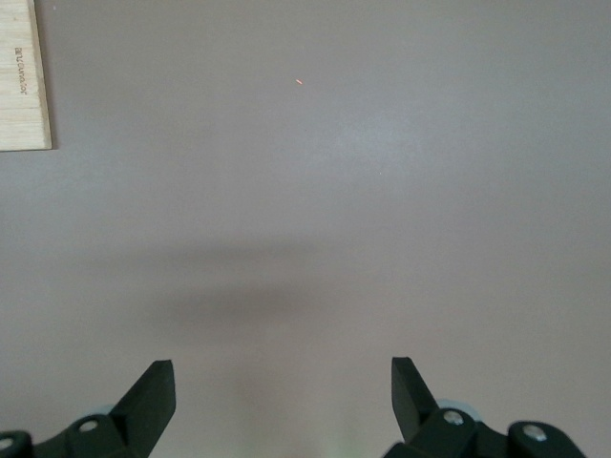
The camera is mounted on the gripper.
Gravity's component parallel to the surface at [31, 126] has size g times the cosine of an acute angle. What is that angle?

88 deg

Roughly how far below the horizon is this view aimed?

82 deg

